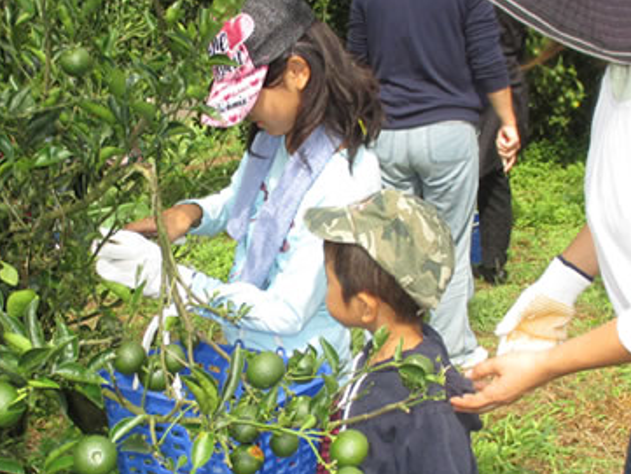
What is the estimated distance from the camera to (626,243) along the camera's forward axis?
1.89 meters

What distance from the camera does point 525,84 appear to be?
4.90 m

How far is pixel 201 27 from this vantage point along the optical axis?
1552 mm

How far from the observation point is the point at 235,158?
22.6 ft

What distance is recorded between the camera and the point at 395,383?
6.87 ft

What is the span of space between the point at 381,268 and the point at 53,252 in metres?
0.69

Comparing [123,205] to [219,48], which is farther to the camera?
[219,48]

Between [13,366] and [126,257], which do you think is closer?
[13,366]

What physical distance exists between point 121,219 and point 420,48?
7.43 ft

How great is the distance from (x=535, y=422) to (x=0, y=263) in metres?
2.76

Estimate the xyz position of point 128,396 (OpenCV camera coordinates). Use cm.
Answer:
(-33, 28, 190)

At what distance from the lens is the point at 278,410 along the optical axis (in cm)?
154

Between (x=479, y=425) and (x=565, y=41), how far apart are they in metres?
1.00

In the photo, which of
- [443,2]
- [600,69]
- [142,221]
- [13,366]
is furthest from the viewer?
[600,69]

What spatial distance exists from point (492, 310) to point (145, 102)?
348 cm

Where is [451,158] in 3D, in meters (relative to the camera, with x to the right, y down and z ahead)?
(0.47, -0.27, 3.86)

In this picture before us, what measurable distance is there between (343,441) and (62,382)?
0.46 m

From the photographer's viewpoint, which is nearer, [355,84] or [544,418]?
[355,84]

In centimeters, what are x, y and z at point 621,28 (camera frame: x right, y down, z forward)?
(45, -31, 165)

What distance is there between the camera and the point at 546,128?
6918 millimetres

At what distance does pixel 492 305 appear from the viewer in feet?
16.1

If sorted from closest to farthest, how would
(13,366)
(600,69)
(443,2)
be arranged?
1. (13,366)
2. (443,2)
3. (600,69)

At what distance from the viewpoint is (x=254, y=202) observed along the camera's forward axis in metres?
2.65
